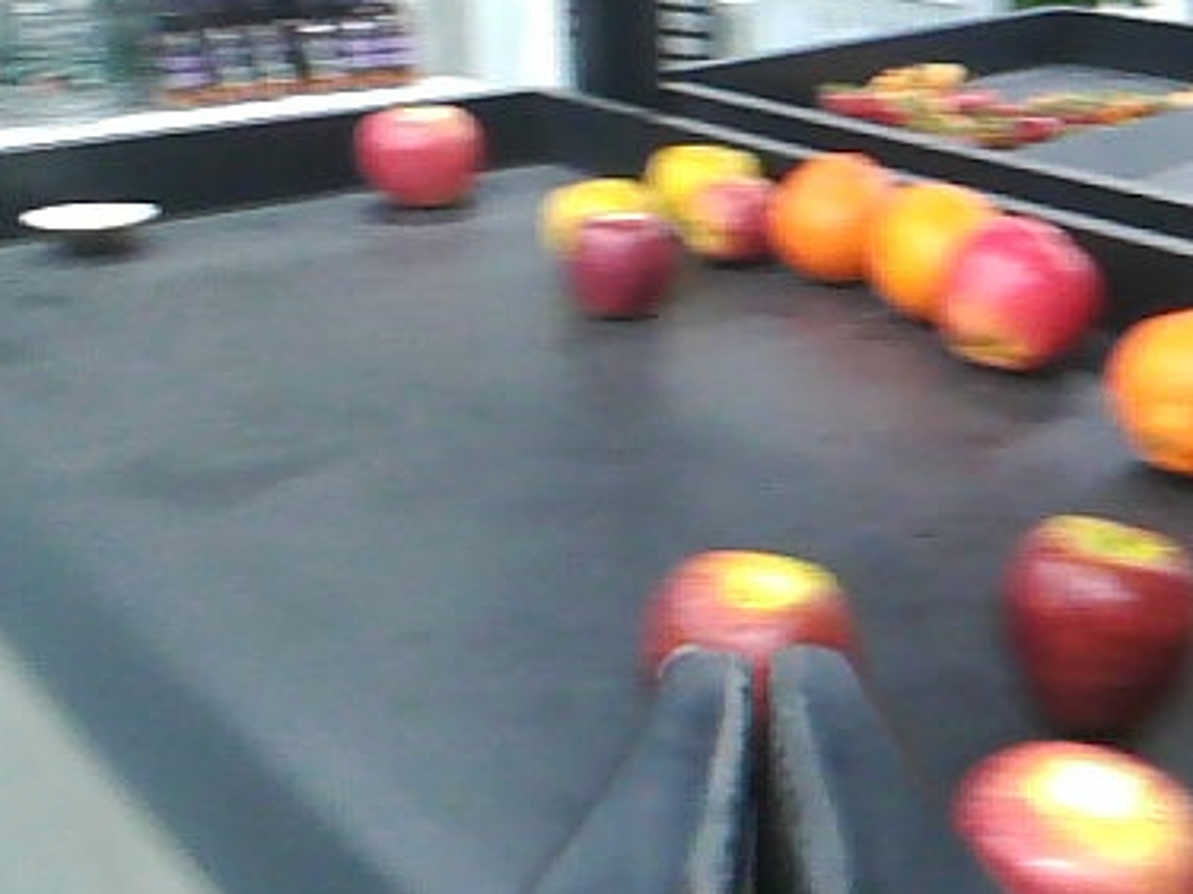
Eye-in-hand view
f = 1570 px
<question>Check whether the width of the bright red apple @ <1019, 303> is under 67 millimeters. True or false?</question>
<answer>false</answer>
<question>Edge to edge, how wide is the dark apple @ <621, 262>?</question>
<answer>79 millimeters</answer>
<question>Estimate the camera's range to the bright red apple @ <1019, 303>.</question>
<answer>960 millimeters</answer>
